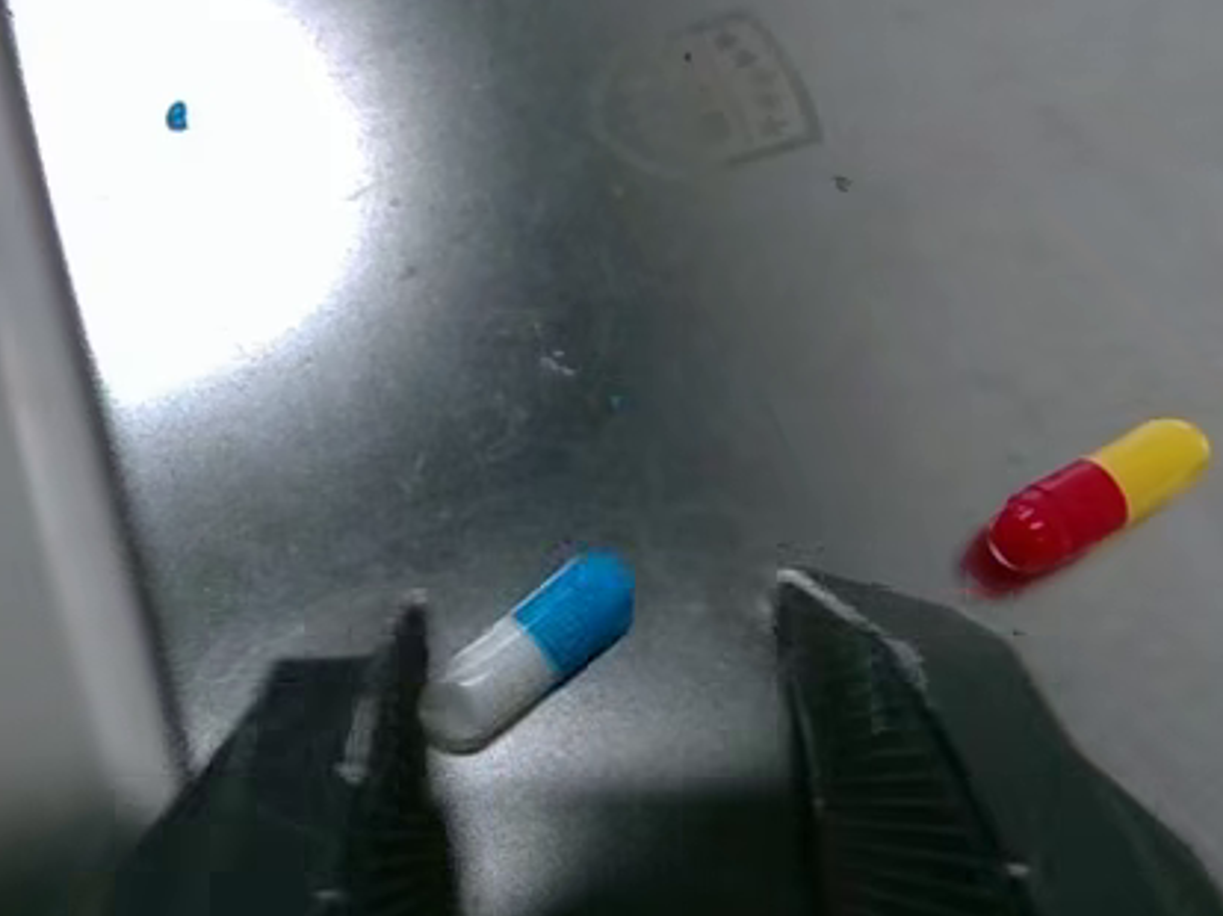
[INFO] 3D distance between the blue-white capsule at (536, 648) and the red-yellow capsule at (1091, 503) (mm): 52
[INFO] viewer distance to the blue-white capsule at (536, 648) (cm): 10
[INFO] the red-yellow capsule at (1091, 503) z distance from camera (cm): 10
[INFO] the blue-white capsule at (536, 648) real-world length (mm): 23
